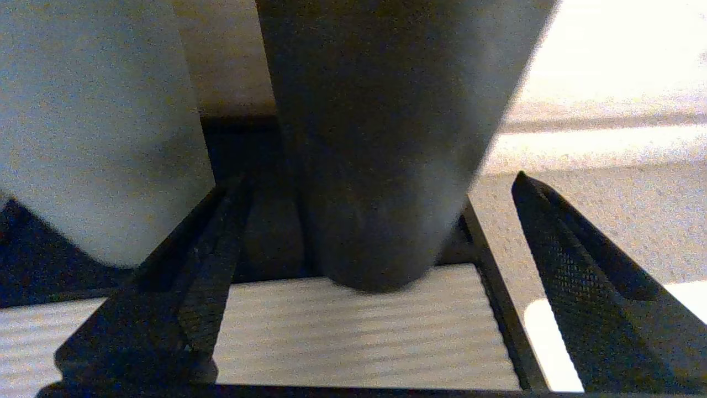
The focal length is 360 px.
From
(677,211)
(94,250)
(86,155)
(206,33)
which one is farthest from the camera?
(677,211)

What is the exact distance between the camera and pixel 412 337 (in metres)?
0.14

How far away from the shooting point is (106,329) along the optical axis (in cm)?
6.8

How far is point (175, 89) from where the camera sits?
0.12 meters

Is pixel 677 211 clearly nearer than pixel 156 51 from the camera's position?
No

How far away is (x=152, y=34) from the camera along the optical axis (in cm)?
10.0

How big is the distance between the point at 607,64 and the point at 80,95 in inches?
11.67

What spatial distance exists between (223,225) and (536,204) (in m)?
0.09

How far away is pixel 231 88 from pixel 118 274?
4.67 inches

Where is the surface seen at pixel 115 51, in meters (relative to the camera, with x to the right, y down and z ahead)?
(-0.060, -0.039, 0.091)

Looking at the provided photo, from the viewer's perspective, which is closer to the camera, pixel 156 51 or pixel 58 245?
pixel 156 51

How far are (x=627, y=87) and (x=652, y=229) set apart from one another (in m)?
0.11

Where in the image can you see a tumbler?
(381, 139)

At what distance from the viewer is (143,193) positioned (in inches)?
4.75

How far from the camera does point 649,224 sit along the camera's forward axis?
27.2cm

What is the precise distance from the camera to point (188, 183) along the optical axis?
137 mm

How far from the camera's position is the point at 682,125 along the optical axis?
0.944 ft

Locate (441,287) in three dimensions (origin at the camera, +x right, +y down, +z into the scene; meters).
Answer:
(0.037, 0.035, 0.151)
